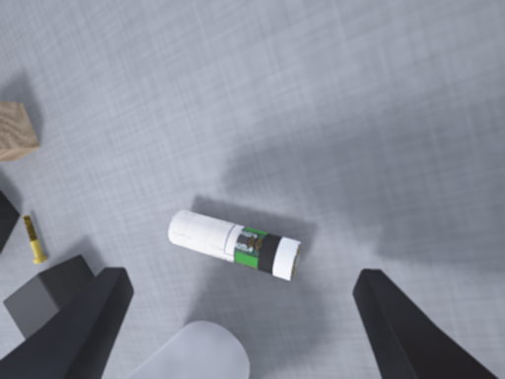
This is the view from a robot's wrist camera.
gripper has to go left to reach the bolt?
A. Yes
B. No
A. Yes
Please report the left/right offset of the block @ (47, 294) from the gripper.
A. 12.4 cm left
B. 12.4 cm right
A. 12.4 cm left
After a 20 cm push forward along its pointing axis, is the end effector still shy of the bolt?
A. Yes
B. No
B. No
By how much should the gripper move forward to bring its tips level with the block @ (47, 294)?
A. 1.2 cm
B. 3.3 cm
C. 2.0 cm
B. 3.3 cm
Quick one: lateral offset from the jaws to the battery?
0.4 cm left
